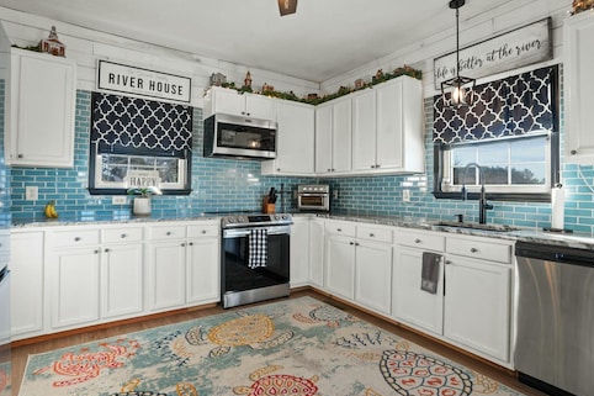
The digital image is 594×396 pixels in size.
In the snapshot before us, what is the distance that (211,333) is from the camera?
9.90 feet

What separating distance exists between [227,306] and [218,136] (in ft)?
5.81

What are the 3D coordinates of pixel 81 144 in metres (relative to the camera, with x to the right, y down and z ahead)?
(-2.07, -0.52, 3.40)

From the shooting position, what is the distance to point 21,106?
9.31 feet

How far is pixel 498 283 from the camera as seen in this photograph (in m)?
2.45

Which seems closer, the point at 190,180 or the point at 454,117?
the point at 454,117

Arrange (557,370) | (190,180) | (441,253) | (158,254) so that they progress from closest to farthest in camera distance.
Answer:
(557,370), (441,253), (158,254), (190,180)

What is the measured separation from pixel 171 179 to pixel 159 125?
605 millimetres

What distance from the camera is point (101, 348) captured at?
274cm

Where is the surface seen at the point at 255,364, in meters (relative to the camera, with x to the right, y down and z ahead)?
(-0.29, 1.15, 2.51)

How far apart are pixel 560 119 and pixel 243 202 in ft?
10.7

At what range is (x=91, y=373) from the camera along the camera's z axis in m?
2.39

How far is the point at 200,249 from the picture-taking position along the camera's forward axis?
3544 mm

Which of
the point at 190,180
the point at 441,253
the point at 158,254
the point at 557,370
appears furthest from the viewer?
the point at 190,180

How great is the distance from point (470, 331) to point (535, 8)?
2505 millimetres

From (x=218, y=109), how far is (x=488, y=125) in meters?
2.67

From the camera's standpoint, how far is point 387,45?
3.72 m

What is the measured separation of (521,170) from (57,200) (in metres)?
4.09

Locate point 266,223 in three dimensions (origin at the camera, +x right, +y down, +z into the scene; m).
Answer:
(-0.33, 0.27, 3.87)

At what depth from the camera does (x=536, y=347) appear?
224 centimetres

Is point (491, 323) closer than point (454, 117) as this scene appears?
Yes

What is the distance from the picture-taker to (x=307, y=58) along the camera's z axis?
4.13 m

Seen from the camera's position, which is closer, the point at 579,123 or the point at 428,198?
the point at 579,123
